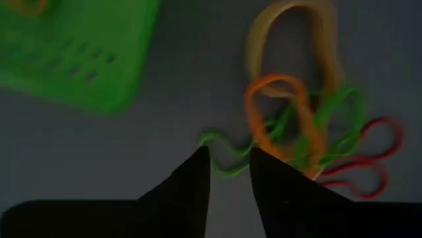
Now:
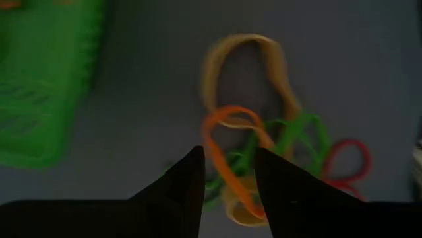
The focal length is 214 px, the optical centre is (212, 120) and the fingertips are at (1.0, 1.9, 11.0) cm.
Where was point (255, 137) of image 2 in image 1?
[292, 108]
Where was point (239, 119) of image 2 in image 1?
[280, 88]
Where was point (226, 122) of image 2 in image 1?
[267, 91]
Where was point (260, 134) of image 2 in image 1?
[299, 105]
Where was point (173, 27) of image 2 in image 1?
out of view
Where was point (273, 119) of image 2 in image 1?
[313, 90]
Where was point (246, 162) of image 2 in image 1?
[281, 131]
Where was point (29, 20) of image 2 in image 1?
out of view
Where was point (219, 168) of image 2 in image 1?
[256, 135]
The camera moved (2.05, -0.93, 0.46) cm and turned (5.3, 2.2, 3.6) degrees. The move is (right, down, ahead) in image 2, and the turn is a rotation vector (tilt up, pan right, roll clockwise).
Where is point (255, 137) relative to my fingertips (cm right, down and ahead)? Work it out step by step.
In image 1: (292, 108)
Lens distortion: small
Without the rotation = (292, 108) rotated by (-5.3, -2.2, -3.6) degrees = (282, 123)
Disparity in x = 282 - 255 = 27 px
Pixels from centre = 282 - 212 = 70 px
Depth = (focal length * move right - pixels from centre * move ahead) / disparity = (214 * 2.05 - 70 * 0.46) / 27 = (438.7 - 32.2) / 27 = 406.5 / 27 = 15.1 cm
Right of the camera = (x - centre x) * depth / focal length = (255 - 212) * 15.1 / 214 = 3.0 cm
Down from the camera = (y - centre y) * depth / focal length = (137 - 120) * 15.1 / 214 = 1.2 cm
Offset = (right, down, depth) - fingertips = (3.0, 1.2, 15.1) - (1.0, 1.9, 11.0) = (2.0, -0.7, 4.1) cm
Between the fingers? no
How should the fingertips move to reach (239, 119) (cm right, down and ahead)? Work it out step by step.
In image 1: (280, 88)
Lens distortion: small
Without the rotation = (280, 88) rotated by (-5.3, -2.2, -3.6) degrees = (269, 104)
Disparity in x = 269 - 239 = 30 px
Pixels from centre = 269 - 212 = 57 px
Depth = (focal length * move right - pixels from centre * move ahead) / disparity = (214 * 2.05 - 57 * 0.46) / 30 = (438.7 - 26.22) / 30 = 412.48 / 30 = 13.7 cm
Right of the camera = (x - centre x) * depth / focal length = (239 - 212) * 13.7 / 214 = 1.7 cm
Down from the camera = (y - centre y) * depth / focal length = (119 - 120) * 13.7 / 214 = -0.1 cm
Offset = (right, down, depth) - fingertips = (1.7, -0.1, 13.7) - (1.0, 1.9, 11.0) = (0.7, -2.0, 2.7) cm
Between the fingers? no
